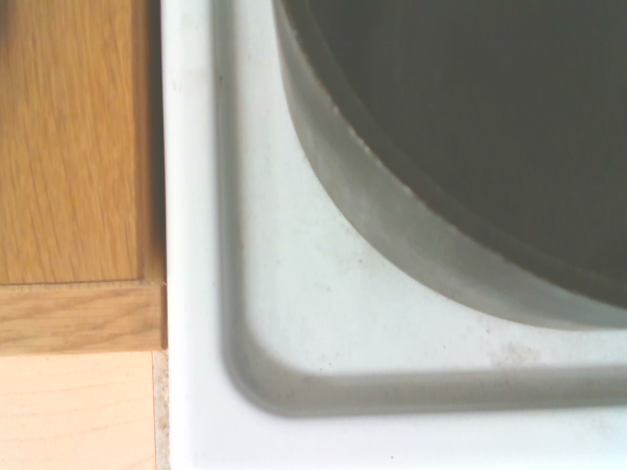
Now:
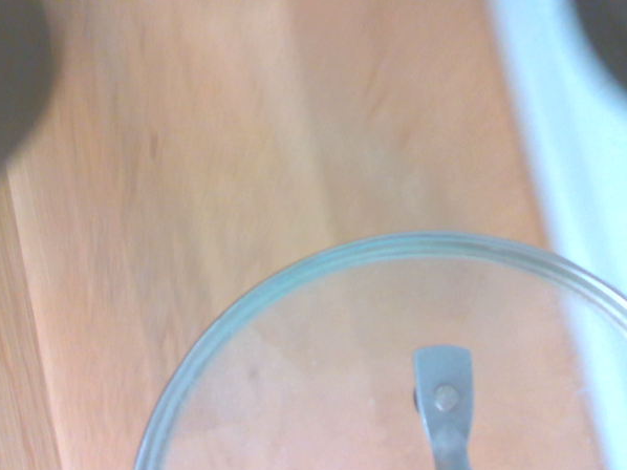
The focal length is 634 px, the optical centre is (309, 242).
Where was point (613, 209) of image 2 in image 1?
out of view
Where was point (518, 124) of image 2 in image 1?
out of view
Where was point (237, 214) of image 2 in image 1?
out of view
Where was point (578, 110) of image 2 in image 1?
out of view
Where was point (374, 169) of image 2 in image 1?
out of view
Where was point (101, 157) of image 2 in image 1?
out of view
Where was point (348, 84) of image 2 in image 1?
out of view
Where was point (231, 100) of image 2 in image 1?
out of view
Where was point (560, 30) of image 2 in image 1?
out of view
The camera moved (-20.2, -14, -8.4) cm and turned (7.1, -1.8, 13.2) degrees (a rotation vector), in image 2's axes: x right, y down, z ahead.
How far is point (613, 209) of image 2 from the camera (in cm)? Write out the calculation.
In image 1: out of view, so can't triangulate
Depth by eye ≈ 31.5 cm
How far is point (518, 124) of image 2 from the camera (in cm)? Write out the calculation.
In image 1: out of view, so can't triangulate
Depth by eye ≈ 32.3 cm
